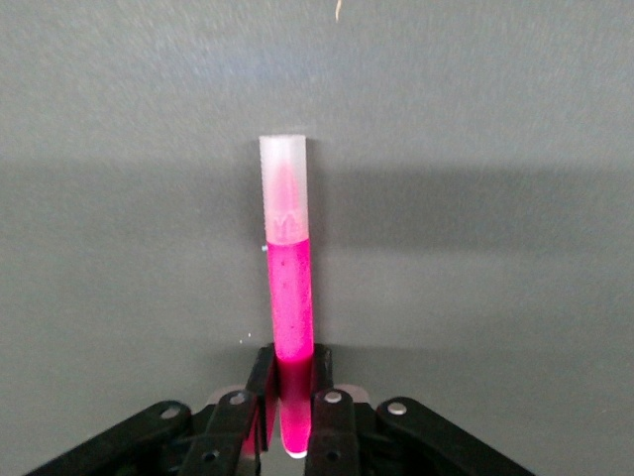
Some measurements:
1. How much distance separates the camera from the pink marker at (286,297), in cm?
Looks like 13.0 cm.
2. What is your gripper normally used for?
Grasping and holding objects
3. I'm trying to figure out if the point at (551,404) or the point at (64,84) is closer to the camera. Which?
The nearer one is the point at (64,84).
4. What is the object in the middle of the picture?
It is a slim, bright pink tube with a frosted cap, which looks like a marker.
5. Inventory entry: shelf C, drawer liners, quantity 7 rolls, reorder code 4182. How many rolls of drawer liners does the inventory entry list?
7 rolls
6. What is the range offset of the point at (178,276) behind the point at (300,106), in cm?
2.2 cm farther.
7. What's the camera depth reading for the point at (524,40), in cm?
Somewhere near 12.1 cm.
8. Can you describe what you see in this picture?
A bright pink tube-shaped object with a frosted, whitish cap is between black gripper jaws, against a plain grey surface.
